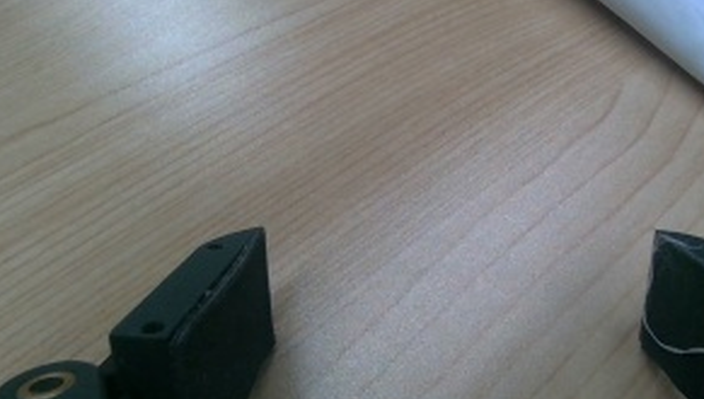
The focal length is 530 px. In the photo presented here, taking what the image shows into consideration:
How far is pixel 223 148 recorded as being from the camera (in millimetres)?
131

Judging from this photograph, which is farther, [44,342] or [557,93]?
[557,93]

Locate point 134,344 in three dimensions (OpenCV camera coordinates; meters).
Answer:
(-0.025, 0.017, 0.063)

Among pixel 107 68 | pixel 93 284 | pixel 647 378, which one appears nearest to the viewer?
pixel 647 378

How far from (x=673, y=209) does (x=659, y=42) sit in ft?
0.16

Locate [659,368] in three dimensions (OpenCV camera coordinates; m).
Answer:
(0.059, 0.032, 0.093)

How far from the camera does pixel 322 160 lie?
0.13 meters

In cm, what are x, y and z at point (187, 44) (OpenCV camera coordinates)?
(-4.4, -4.2, 15.2)

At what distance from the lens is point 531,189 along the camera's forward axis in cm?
11.7

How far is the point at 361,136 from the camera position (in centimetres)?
13.0

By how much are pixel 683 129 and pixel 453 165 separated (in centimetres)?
5.9

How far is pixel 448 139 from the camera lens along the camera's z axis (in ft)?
0.42

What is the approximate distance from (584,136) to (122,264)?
11.0 cm

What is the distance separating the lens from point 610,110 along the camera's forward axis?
0.420 feet

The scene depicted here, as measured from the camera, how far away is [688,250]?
0.07 meters

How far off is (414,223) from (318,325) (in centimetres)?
3.0

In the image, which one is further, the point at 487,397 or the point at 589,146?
the point at 589,146

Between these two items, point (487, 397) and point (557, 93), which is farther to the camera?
point (557, 93)

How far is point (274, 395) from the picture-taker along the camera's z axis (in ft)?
0.32

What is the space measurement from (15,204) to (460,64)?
0.11 metres

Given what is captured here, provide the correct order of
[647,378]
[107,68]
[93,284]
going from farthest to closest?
[107,68] → [93,284] → [647,378]

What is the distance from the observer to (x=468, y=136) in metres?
0.13

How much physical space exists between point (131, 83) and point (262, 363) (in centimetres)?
8.7
